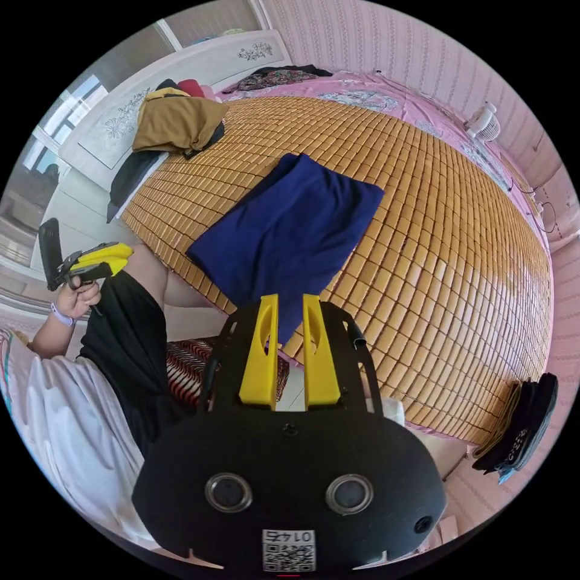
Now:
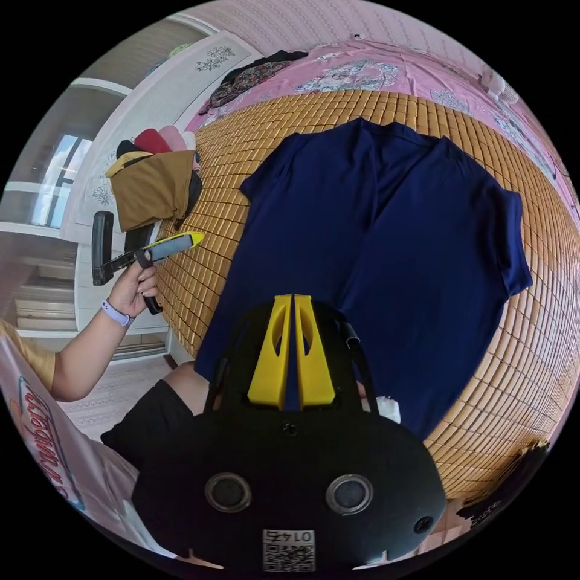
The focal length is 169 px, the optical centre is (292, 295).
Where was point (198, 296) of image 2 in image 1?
[199, 202]
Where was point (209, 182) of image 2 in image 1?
[232, 132]
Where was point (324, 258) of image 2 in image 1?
[330, 178]
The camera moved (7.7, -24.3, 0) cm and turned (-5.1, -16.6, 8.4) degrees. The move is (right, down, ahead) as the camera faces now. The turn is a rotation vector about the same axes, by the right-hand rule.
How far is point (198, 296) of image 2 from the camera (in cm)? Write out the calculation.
Match in image 1: (199, 202)
Lens distortion: too large to triangulate
Depth by eye ≈ 39.3 cm
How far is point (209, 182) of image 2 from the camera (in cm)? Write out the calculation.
Match in image 1: (232, 132)
Lens distortion: too large to triangulate
Depth by eye ≈ 41.4 cm
